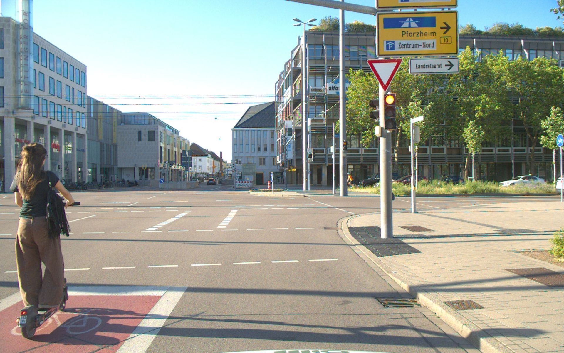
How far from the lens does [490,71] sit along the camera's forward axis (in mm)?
56953

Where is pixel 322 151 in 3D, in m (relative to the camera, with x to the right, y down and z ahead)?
(5.03, -3.01, 66.86)

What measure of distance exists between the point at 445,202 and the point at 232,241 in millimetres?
16957

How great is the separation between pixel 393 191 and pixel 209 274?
2413 cm

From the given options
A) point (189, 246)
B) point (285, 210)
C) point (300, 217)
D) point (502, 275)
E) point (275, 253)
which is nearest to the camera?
point (502, 275)

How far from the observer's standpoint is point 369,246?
10116mm

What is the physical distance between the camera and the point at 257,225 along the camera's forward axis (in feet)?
45.7

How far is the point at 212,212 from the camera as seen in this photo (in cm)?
1897

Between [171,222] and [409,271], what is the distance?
9.45 m

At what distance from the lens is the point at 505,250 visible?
8.82 metres

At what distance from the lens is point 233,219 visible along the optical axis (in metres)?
15.7

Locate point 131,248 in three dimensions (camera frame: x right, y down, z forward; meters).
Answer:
(-3.16, 1.44, 9.65)

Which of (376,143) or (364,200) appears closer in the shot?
(364,200)

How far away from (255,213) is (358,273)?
11.3 meters

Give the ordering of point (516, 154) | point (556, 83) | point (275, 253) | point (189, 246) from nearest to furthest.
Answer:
1. point (275, 253)
2. point (189, 246)
3. point (556, 83)
4. point (516, 154)

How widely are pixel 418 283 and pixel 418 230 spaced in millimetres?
6136

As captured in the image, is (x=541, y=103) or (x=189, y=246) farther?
(x=541, y=103)

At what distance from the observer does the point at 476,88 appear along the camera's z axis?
58.0 meters

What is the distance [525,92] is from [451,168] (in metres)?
17.3

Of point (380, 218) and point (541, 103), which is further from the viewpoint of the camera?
point (541, 103)

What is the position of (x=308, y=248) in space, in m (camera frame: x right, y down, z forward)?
(0.46, 1.46, 9.77)

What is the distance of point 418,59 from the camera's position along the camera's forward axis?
11.1 metres

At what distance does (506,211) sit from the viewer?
1750cm
